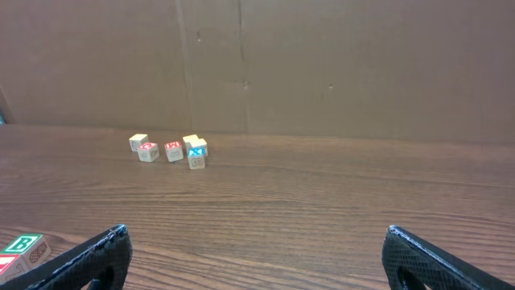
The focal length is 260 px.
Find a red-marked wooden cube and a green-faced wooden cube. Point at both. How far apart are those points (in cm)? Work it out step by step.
Red-marked wooden cube: pixel (147, 150), depth ≈ 53.4 cm
Green-faced wooden cube: pixel (29, 246), depth ≈ 30.8 cm
Difference across the image ≈ 11.9 cm
Depth difference = 53.4 − 30.8 = 22.6 cm
Total distance = √(difference across the image² + depth difference²) = √(11.9² + 22.6²) = 25.5 cm
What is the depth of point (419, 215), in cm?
36.5
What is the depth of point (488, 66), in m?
0.495
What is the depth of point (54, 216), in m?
0.401
